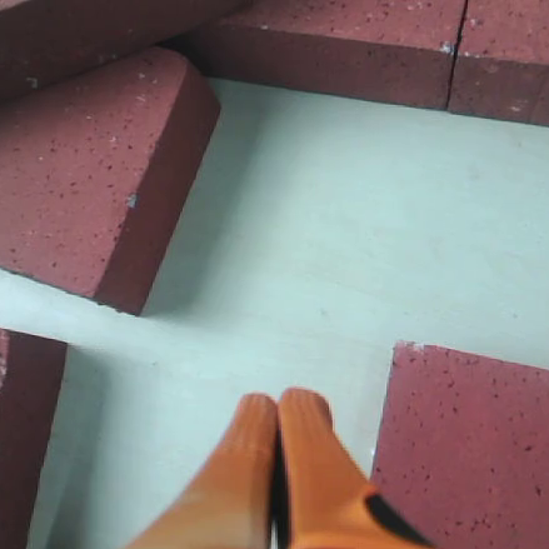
fingertips → the brick seen at x=542, y=474 ... 5.3 inches
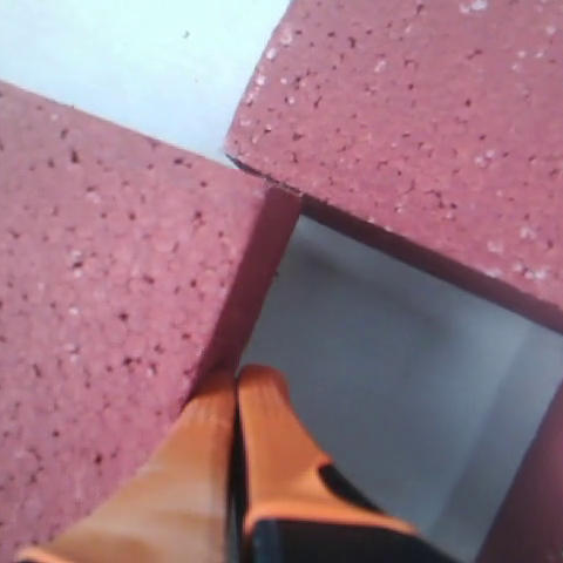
fingertips → the brick seen at x=67, y=264 ... 1.8 inches
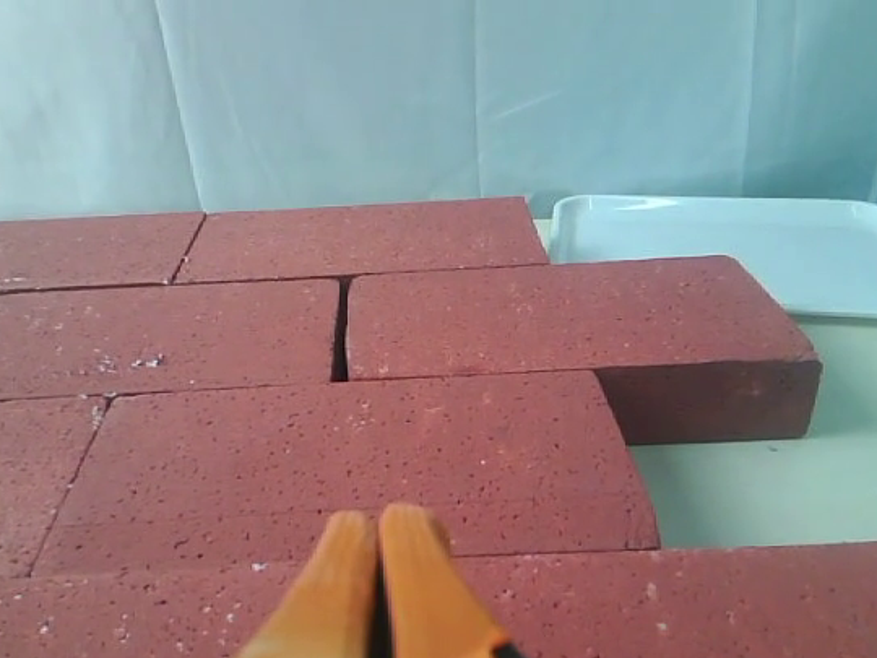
fingertips → the brick seen at x=697, y=356 ... 12.6 inches
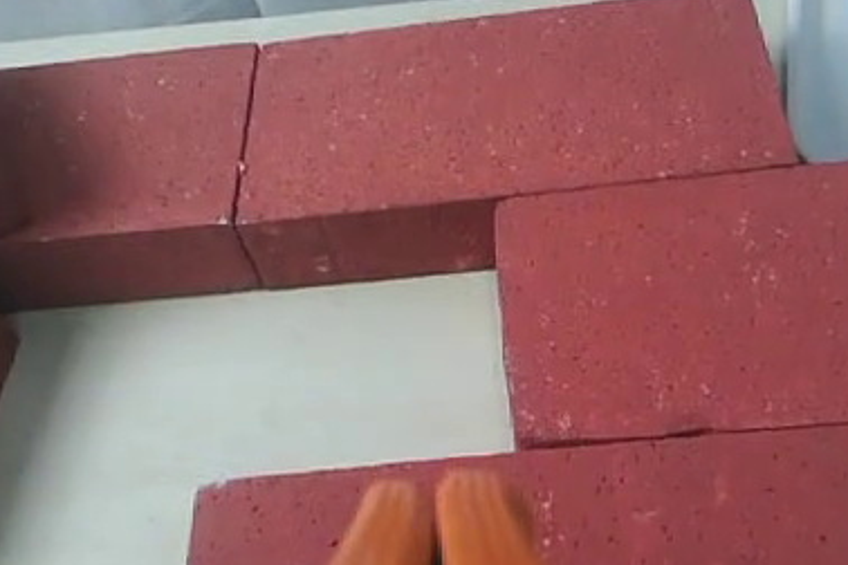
fingertips → the brick seen at x=391, y=135 ... 15.1 inches
